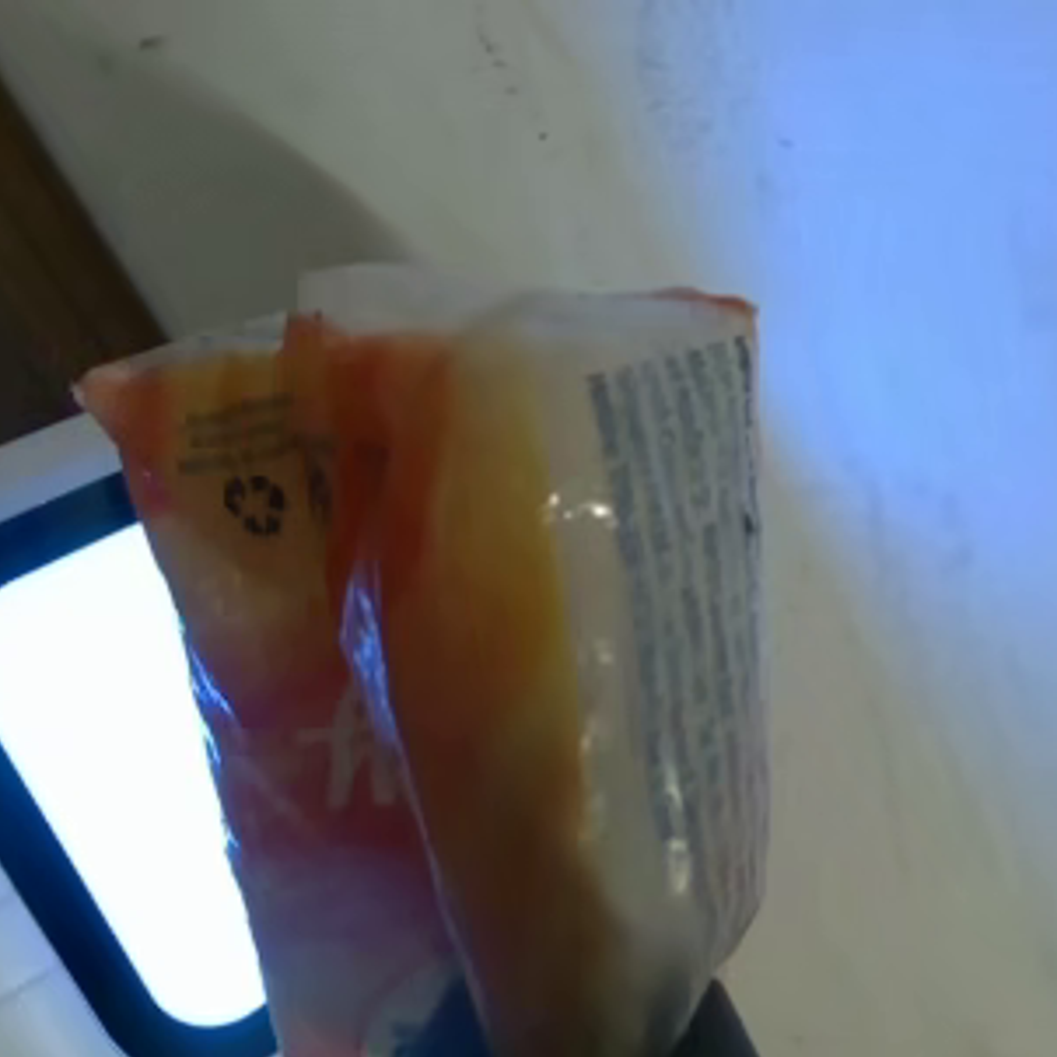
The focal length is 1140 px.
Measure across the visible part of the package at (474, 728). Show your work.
Physical span ≈ 4.2 cm
Edge pixels: (215, 735), (761, 722)
Span in pixels = sqrt((761 - 215)^2 + (735 - 722)^2) = 546 px
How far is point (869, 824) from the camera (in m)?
0.23
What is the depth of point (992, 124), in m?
0.15
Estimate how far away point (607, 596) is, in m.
0.07
